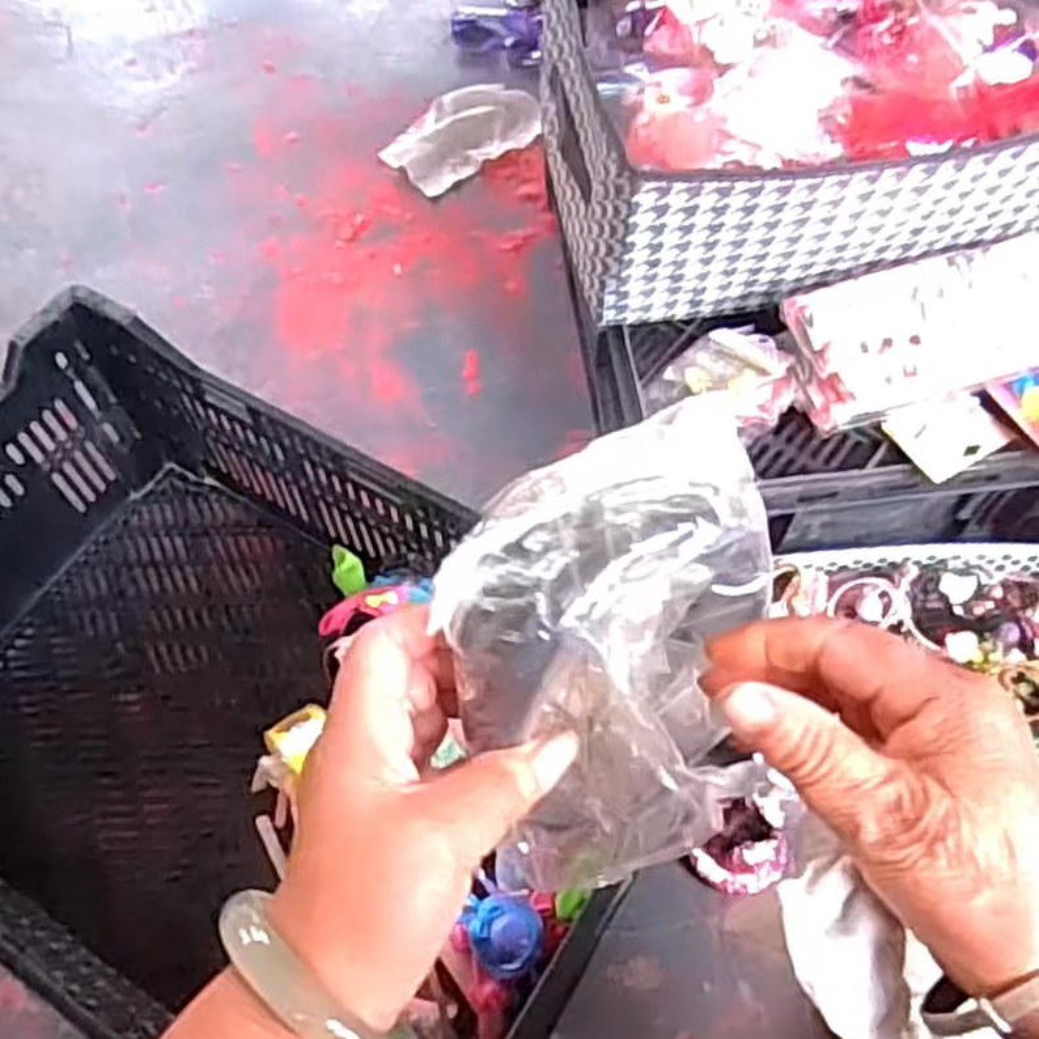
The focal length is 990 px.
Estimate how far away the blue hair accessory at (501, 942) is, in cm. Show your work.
Endpoints: (501, 893), (501, 980)
True size ~ 5.5 cm
Size in pixels = 980 - 893 = 87 px
Depth = focal length * true size / size in pixels = 990 * 5.5 / 87 = 62.6 cm
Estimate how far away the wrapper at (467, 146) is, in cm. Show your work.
Endpoints: (397, 170), (531, 94)
True size ~ 19.1 cm
Size in pixels = sqrt((531 - 397)**2 + (170 - 94)**2) = 154 px
Depth = focal length * true size / size in pixels = 990 * 19.1 / 154 = 122.8 cm
